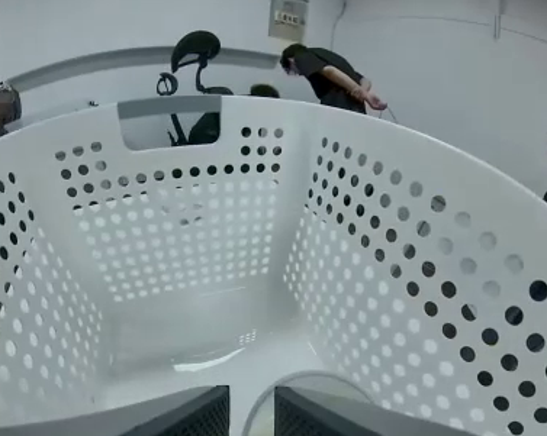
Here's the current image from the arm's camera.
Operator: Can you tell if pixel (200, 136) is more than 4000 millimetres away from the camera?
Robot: No.
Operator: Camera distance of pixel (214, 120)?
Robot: Its depth is about 179.4 centimetres.
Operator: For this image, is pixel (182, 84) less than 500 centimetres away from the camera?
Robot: Yes.
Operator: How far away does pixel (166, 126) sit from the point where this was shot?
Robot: It's roughly 241.1 centimetres from the lens.
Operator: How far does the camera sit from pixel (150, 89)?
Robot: 212.4 centimetres from the camera.
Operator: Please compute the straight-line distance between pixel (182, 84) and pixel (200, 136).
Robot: My estimate is 104.3 centimetres.
